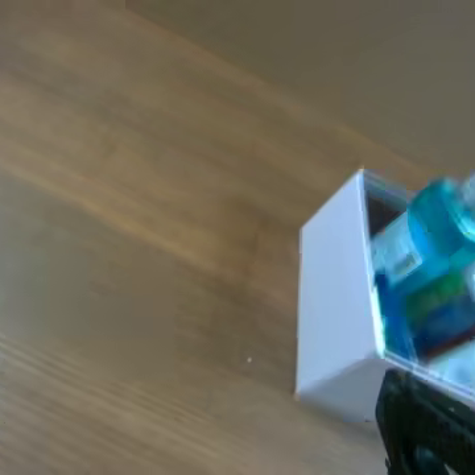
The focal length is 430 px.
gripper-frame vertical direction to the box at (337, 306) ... down
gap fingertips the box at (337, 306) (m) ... 0.269
